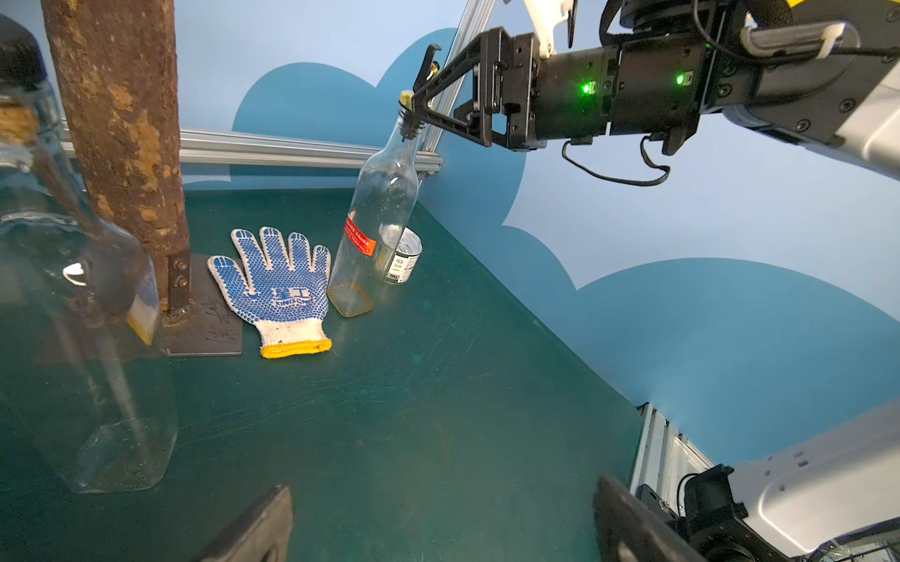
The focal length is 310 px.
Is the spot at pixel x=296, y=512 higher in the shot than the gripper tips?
no
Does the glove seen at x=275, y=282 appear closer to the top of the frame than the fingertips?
yes
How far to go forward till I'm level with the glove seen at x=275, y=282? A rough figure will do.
30 cm
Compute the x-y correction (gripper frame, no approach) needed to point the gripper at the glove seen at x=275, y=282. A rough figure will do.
left 21 cm; down 7 cm
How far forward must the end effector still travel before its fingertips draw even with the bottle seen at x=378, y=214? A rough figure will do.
28 cm
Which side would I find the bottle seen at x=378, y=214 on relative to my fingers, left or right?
left
